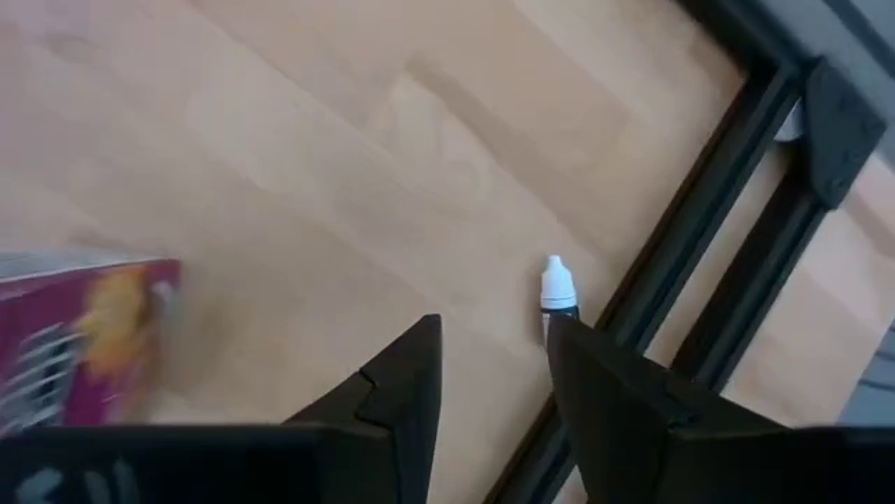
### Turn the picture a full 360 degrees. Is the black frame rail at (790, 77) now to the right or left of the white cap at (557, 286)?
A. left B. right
B

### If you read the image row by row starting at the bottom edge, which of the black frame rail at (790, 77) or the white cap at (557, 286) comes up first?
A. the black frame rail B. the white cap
B

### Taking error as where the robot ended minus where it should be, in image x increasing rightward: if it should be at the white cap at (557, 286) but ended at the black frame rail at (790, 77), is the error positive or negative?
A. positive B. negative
A

